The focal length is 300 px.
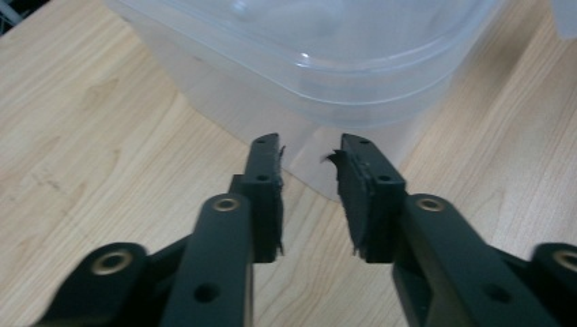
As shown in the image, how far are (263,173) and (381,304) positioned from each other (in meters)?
0.107

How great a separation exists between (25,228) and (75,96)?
117mm

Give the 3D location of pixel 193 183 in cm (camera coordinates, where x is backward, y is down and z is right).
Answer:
(-19.7, 1.3, -6.3)

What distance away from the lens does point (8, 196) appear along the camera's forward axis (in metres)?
0.217

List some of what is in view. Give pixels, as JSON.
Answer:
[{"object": "box", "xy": [306, 75]}]

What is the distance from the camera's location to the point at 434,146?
182mm

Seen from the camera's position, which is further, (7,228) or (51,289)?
(7,228)

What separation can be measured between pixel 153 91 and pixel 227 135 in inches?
3.37

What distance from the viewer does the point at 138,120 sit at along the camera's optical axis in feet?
0.760

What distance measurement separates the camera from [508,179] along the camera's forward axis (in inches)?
6.57

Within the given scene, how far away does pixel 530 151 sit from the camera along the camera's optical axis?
0.172 m

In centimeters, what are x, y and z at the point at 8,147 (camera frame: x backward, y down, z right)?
(-24.0, -1.3, -22.9)

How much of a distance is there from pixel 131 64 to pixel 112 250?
0.249 m

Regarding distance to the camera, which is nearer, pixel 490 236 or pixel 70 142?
pixel 490 236

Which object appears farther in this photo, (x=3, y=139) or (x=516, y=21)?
(x=3, y=139)

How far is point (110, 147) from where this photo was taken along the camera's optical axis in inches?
8.79

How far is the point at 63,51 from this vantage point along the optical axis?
0.946 ft

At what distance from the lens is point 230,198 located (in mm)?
79
